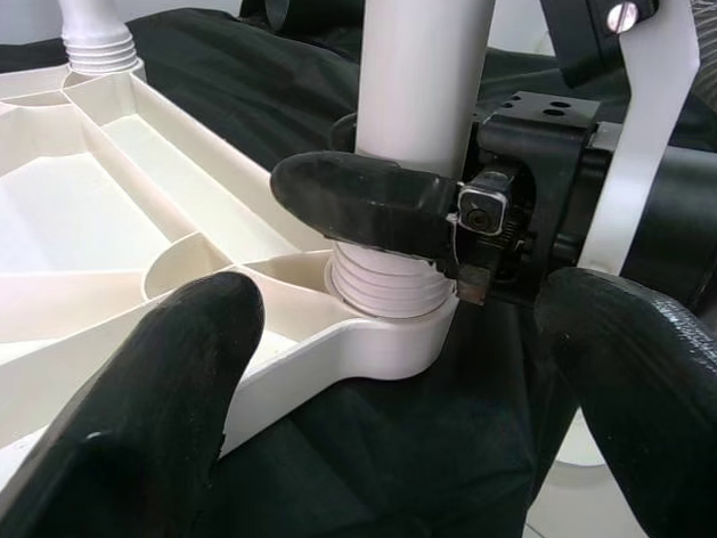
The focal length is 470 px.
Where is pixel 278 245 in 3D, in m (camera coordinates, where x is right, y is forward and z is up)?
(-0.039, 0.224, 0.011)

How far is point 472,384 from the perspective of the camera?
0.180 m

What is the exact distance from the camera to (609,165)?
106mm

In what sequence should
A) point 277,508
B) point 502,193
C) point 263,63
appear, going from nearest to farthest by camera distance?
1. point 502,193
2. point 277,508
3. point 263,63

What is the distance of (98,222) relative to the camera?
23.4 cm

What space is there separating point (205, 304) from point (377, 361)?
9.8cm

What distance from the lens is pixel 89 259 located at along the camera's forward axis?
0.696 ft

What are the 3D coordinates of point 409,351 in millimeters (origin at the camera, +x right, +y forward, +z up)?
(18, 166, -30)

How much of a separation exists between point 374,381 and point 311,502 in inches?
1.94

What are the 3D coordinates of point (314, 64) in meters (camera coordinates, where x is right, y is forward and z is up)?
(-0.041, 0.424, 0.189)

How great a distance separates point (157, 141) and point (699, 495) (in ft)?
1.073

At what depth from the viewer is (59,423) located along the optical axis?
0.058 metres

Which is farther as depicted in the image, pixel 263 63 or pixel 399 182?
pixel 263 63

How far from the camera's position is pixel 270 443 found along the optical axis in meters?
0.157

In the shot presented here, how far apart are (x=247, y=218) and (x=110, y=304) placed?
0.083 meters

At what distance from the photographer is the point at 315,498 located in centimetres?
14.6

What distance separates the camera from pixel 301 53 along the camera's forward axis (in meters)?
0.437

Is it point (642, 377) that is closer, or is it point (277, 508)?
point (642, 377)

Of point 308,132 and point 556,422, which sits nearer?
point 556,422

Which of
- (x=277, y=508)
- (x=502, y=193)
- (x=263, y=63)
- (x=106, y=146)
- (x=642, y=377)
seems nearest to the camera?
(x=642, y=377)

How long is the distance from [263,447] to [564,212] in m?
0.119

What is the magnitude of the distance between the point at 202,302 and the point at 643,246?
99mm

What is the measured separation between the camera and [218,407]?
75 mm
